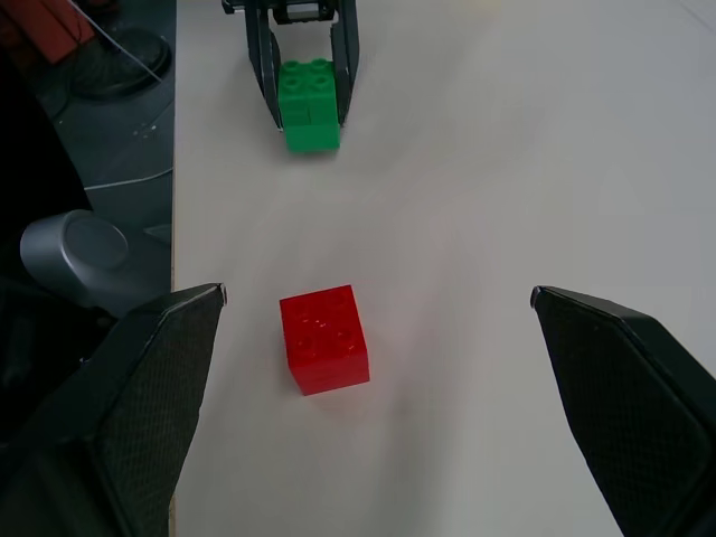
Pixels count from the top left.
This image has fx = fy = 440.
Input: What's the biggest dimension of the red cube near (326, 339)?
A. 0.062 metres B. 0.044 metres C. 0.031 metres D. 0.088 metres
Output: B
Input: Do you know how wide the red cube near (326, 339) is?
A. 0.126 metres B. 0.031 metres C. 0.062 metres
Output: B
Input: At what distance from the camera does the red cube near (326, 339) appear?
A. 0.114 metres B. 0.258 metres C. 0.172 metres D. 0.389 metres
Output: C
